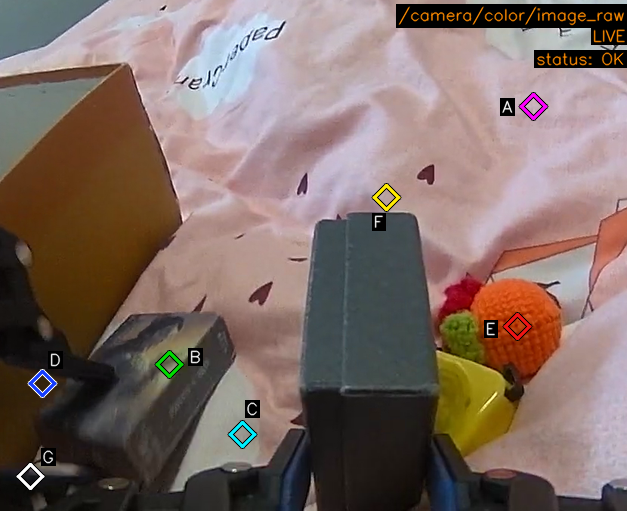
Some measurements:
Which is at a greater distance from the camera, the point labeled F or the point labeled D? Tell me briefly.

My answer is the point labeled F.

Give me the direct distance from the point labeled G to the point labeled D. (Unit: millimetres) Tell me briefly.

Somewhere around 91 millimetres.

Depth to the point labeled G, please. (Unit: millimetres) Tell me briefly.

161 millimetres.

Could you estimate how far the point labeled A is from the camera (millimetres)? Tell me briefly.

It's roughly 335 millimetres from the lens.

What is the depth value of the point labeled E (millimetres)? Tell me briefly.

Looks like 208 millimetres.

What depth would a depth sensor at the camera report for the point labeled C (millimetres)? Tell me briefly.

Somewhere near 212 millimetres.

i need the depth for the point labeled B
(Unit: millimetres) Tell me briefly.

Approximately 218 millimetres.

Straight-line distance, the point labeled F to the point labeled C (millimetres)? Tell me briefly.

Approximately 148 millimetres.

